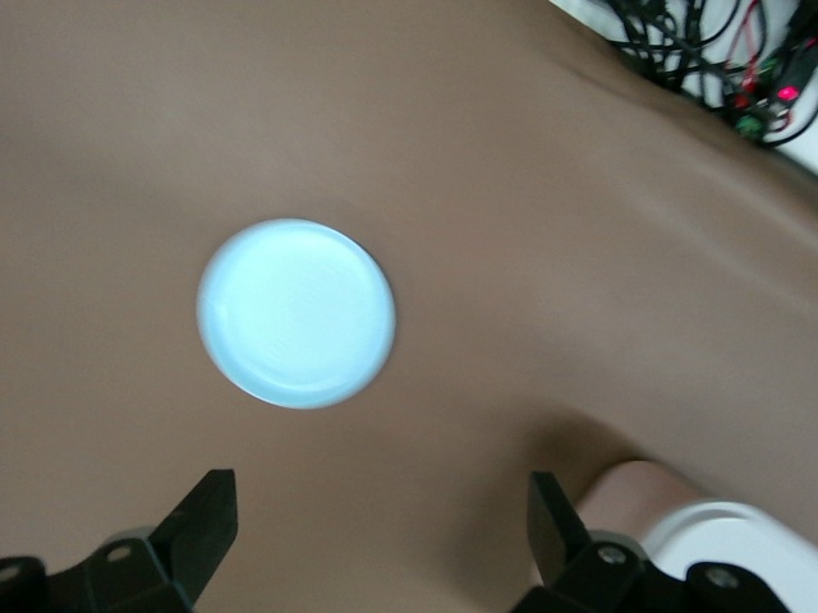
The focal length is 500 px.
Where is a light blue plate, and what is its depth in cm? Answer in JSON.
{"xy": [297, 307], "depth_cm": 49.9}
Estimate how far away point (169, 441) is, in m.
0.518
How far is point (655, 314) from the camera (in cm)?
52.3
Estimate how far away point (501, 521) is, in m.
0.548
